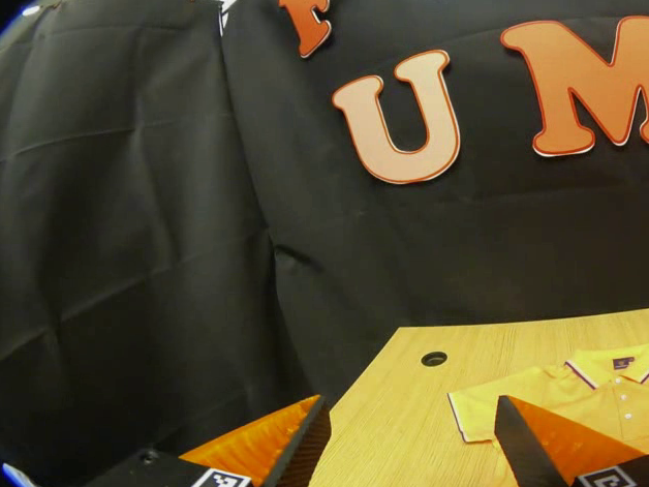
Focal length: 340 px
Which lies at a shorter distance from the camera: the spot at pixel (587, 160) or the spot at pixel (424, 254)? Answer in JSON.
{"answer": "spot at pixel (587, 160)"}
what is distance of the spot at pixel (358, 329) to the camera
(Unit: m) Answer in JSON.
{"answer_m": 0.874}
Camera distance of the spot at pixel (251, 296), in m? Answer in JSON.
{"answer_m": 0.828}
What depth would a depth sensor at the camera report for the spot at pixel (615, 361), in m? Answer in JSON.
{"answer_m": 0.369}
